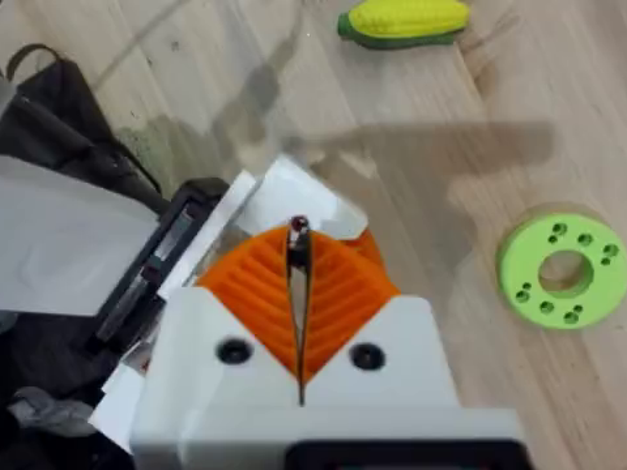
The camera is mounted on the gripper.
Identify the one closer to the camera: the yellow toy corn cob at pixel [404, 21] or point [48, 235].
point [48, 235]
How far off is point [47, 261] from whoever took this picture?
~172 millimeters
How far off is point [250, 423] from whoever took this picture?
~94 millimeters
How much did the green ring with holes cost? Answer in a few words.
Can't tell from the photo.
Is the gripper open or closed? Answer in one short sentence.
The gripper looks closed or nearly closed, with its orange fingers meeting in the middle.
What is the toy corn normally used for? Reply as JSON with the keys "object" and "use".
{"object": "toy corn", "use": "pretend play"}
